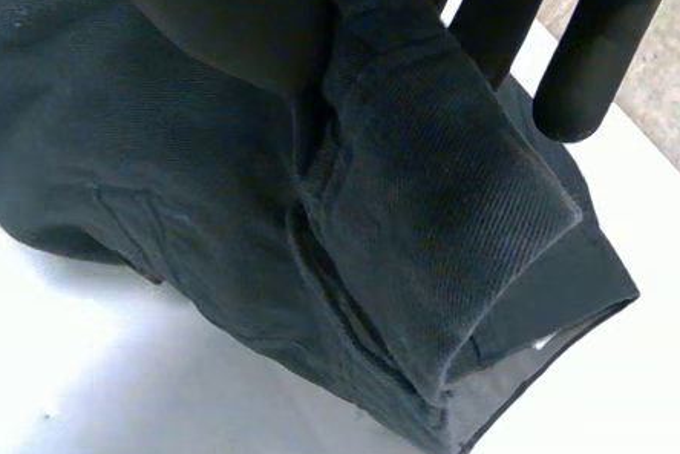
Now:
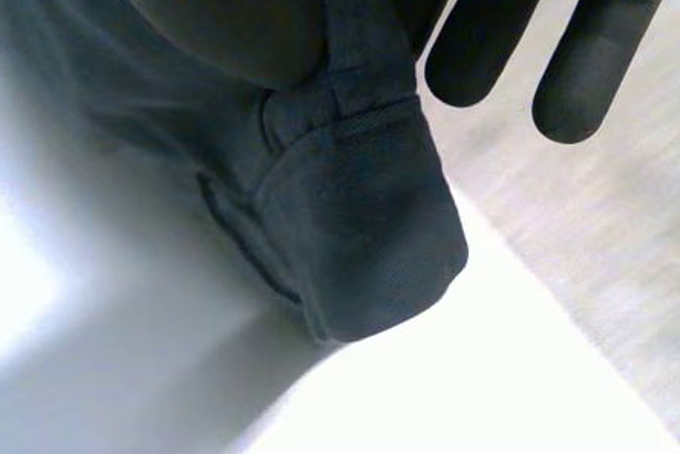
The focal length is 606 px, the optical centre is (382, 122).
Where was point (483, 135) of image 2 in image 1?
out of view
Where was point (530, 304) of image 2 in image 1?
out of view
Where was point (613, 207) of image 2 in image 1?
out of view
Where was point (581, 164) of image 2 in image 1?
out of view
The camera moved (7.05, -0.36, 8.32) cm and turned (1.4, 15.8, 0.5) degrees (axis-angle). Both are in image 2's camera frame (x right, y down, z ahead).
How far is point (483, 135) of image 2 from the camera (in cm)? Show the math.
Match in image 1: out of view, so can't triangulate
Depth ≈ 60.1 cm
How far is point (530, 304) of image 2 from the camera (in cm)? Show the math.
Match in image 1: out of view, so can't triangulate
Depth ≈ 58.3 cm
